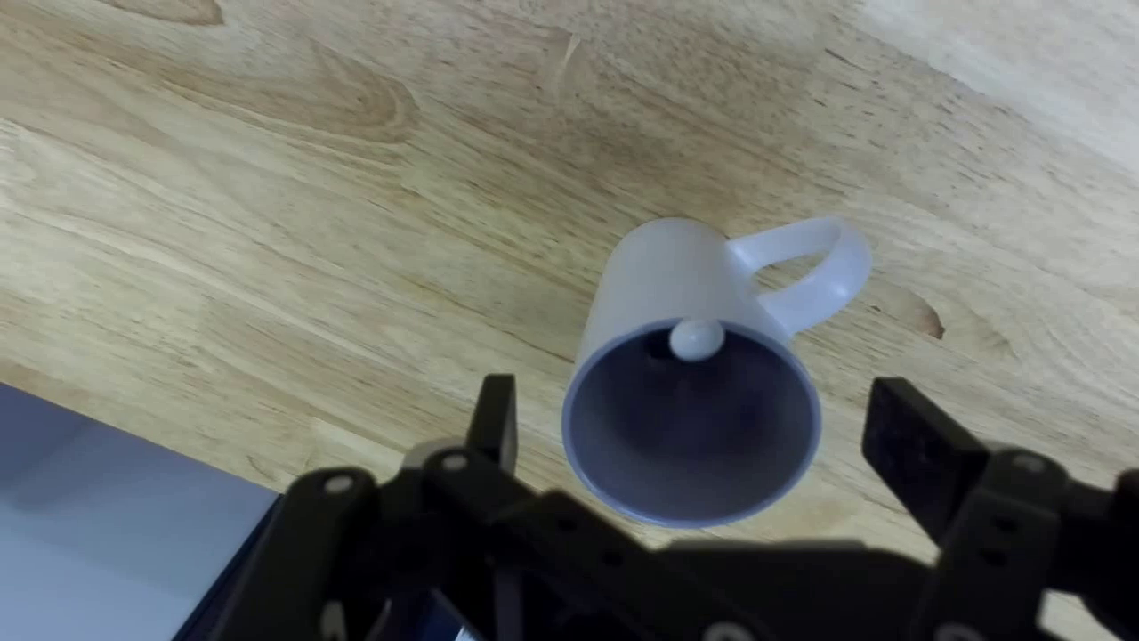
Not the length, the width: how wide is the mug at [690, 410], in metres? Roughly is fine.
0.08 m
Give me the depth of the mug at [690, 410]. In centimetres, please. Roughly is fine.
27 cm
